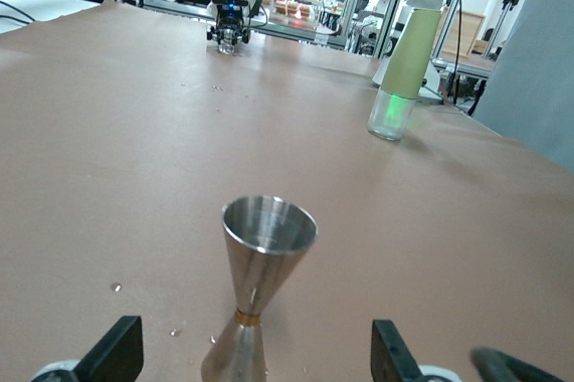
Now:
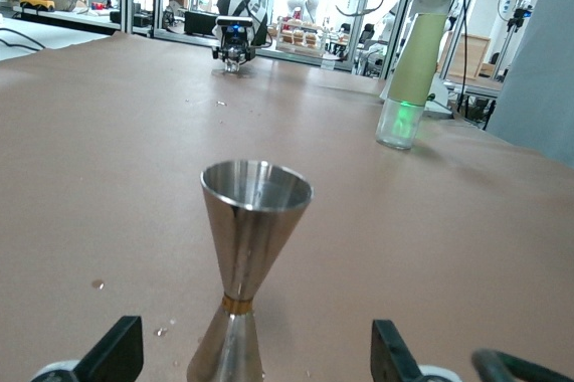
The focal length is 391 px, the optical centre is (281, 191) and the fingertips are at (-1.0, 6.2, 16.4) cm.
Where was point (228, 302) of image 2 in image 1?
[239, 315]
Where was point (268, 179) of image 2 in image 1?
[280, 212]
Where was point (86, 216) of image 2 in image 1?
[96, 217]
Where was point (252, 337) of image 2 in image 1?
[259, 343]
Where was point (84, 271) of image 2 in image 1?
[98, 273]
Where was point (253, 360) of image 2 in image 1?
[259, 361]
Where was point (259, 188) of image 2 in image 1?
[272, 220]
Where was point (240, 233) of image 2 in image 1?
[255, 268]
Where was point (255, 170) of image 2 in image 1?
[269, 204]
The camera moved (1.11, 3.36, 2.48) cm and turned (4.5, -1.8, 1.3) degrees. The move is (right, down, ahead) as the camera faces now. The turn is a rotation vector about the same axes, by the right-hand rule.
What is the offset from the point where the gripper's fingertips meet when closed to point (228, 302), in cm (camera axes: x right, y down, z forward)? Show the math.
Same point in image 1: (239, 315)
Lens distortion: small
Without the rotation = (239, 315) rotated by (-4.5, 1.8, -1.3) degrees = (254, 350)
Shift in y = 350 - 302 = 48 px
Pixels from centre = 350 - 191 = 159 px
Depth = (focal length × move down - pixels from centre × move ahead) / shift = (391 × 3.36 - 159 × 2.48) / 48 = (1313.76 - 394.32) / 48 = 919.44 / 48 = 19.2 cm
Right of the camera = (x - centre x) × depth / focal length = (228 - 281) × 19.2 / 391 = -2.6 cm
Down from the camera = (y - centre y) × depth / focal length = (302 - 191) × 19.2 / 391 = 5.5 cm
Offset = (right, down, depth) - fingertips = (-2.6, 5.5, 19.2) - (-1.0, 6.2, 16.4) = (-1.6, -0.7, 2.8) cm
Between the fingers? no
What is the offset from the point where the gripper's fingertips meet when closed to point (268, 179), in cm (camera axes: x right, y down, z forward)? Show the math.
Same point in image 1: (280, 212)
Lens distortion: small
Without the rotation = (280, 212) rotated by (-4.5, 1.8, -1.3) degrees = (293, 243)
Shift in y = 243 - 179 = 64 px
Pixels from centre = 243 - 191 = 52 px
Depth = (focal length × move down - pixels from centre × move ahead) / shift = (391 × 3.36 - 52 × 2.48) / 64 = (1313.76 - 128.96) / 64 = 1184.8 / 64 = 18.5 cm
Right of the camera = (x - centre x) × depth / focal length = (268 - 281) × 18.5 / 391 = -0.6 cm
Down from the camera = (y - centre y) × depth / focal length = (179 - 191) × 18.5 / 391 = -0.6 cm
Offset = (right, down, depth) - fingertips = (-0.6, -0.6, 18.5) - (-1.0, 6.2, 16.4) = (0.4, -6.8, 2.1) cm
Between the fingers? no
